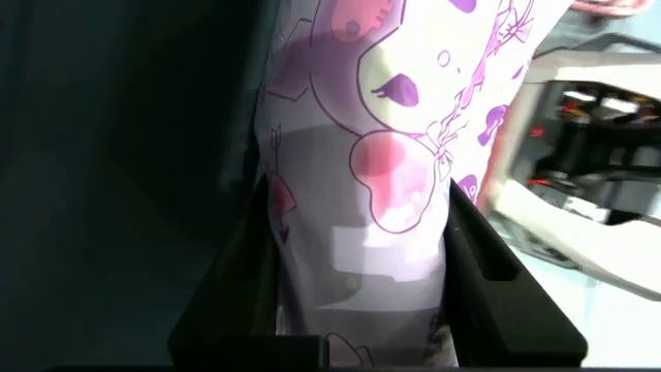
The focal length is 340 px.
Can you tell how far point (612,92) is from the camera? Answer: about 805 mm
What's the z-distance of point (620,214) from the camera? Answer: about 806 mm
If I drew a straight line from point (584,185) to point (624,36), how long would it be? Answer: about 362 mm
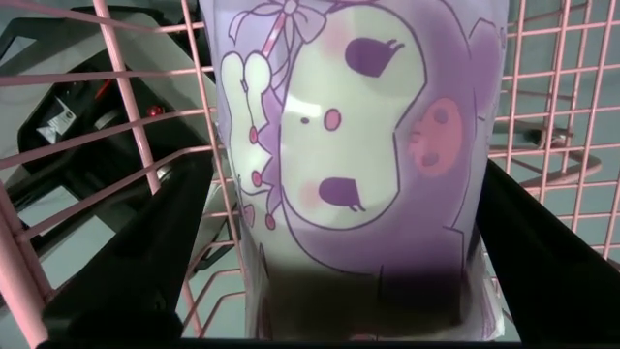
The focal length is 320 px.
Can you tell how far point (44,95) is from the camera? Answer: about 610 mm
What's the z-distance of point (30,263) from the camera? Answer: about 91 mm
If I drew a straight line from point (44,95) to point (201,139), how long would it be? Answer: about 309 mm
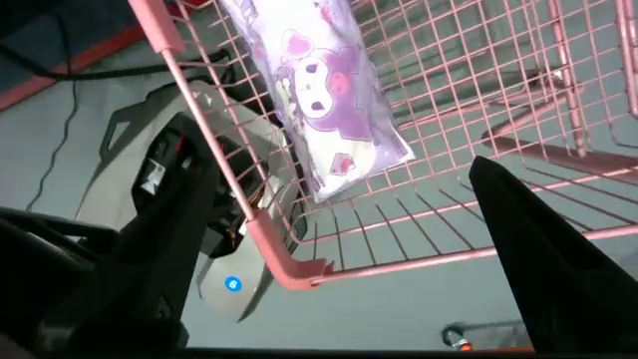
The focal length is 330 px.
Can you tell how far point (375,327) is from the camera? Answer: about 1185 mm
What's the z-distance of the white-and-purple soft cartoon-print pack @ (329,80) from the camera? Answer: about 255 mm
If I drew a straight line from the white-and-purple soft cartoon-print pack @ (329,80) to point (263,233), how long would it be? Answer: about 137 mm
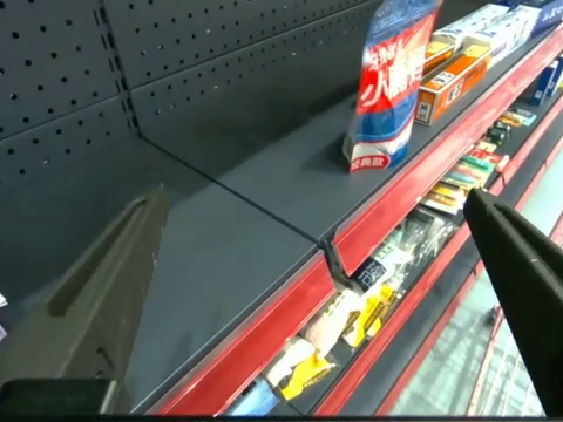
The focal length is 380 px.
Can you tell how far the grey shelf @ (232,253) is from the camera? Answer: about 341 mm
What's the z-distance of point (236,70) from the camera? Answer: about 608 mm
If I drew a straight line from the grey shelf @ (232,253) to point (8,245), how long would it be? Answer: about 216 mm
